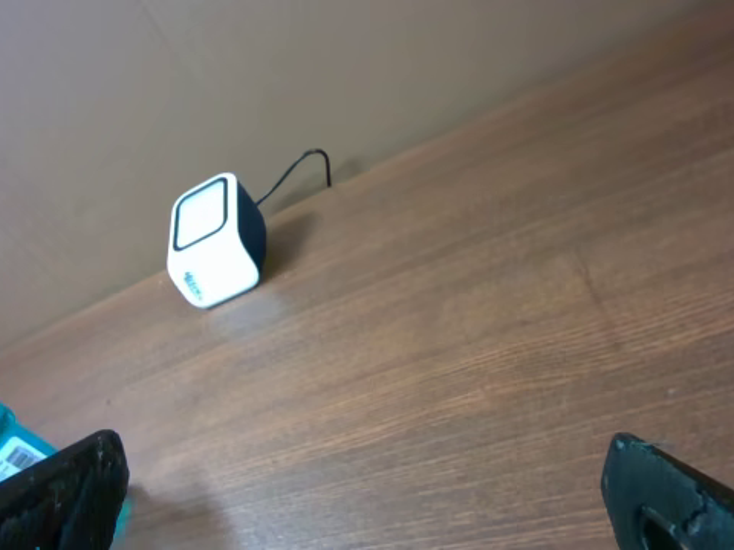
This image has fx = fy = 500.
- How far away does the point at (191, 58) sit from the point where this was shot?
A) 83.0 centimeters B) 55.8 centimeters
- B
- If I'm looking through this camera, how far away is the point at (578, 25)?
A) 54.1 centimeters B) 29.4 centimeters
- A
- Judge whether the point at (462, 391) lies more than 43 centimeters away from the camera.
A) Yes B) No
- B
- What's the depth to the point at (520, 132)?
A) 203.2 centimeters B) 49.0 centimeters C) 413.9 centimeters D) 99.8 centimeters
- B
